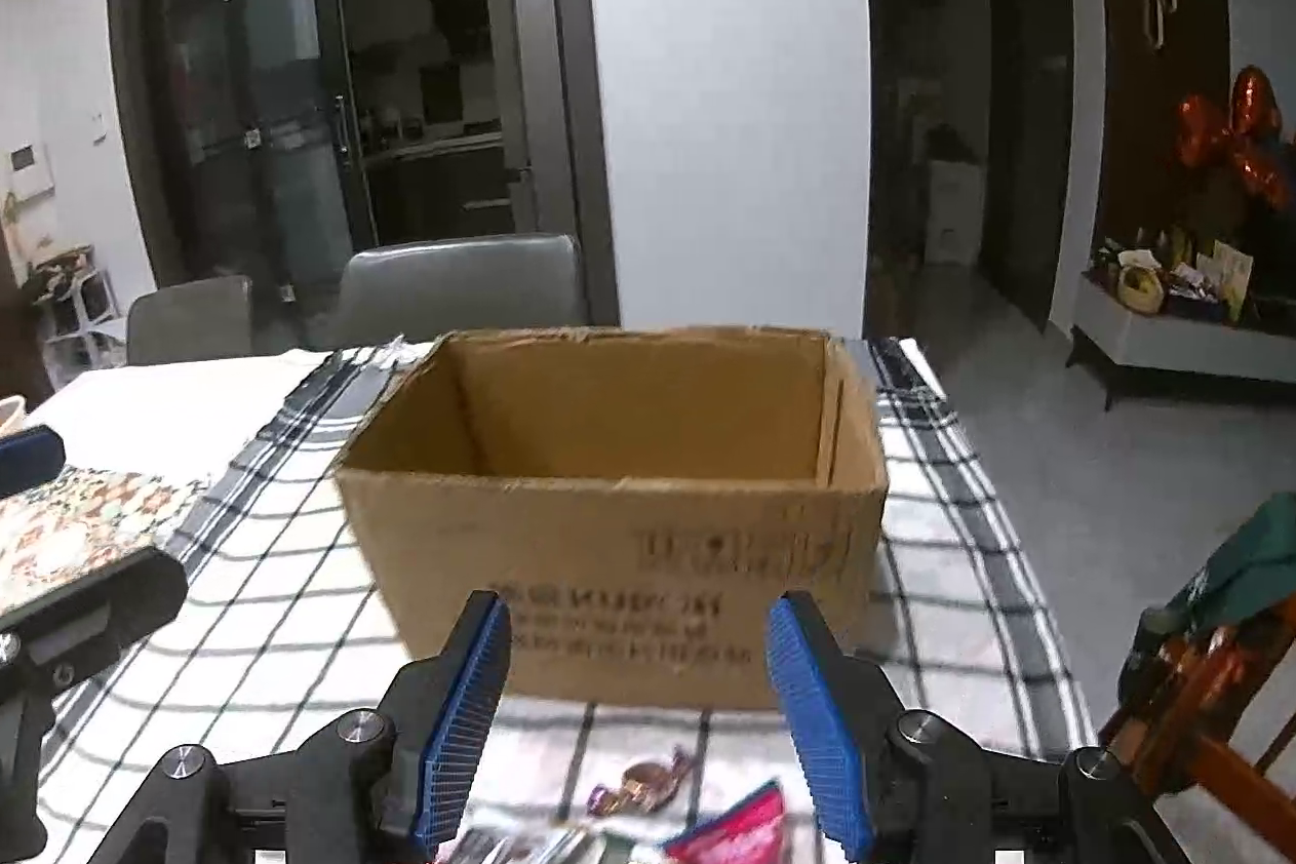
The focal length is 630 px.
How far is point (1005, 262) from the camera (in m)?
2.79
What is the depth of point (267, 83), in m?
1.37
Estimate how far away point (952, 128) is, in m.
2.91
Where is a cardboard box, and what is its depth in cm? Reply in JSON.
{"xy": [638, 486], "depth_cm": 22.9}
